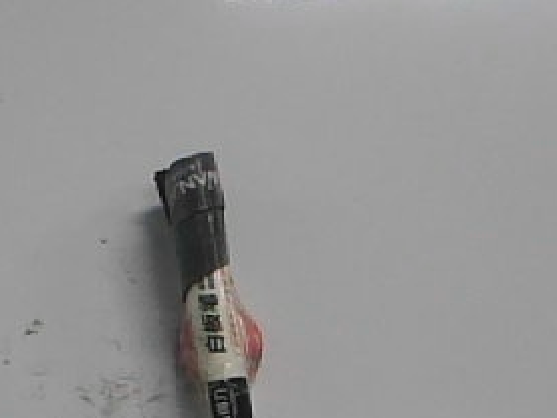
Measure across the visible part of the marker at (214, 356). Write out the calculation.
True size ~ 2.8 cm
Endpoints: (183, 361), (261, 350)
Apparent size = sqrt((261 - 183)**2 + (361 - 350)**2) = 79 px
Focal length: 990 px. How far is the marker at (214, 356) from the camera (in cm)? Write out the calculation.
Depth = focal length * true size / apparent size = 990 * 2.8 / 79 = 35.1 cm
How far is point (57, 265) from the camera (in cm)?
36.1
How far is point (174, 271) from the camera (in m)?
0.362
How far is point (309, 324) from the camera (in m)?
0.360
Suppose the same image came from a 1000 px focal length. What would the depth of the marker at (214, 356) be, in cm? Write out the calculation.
Depth = focal length * true size / apparent size = 1000 * 2.8 / 79 = 35.4 cm
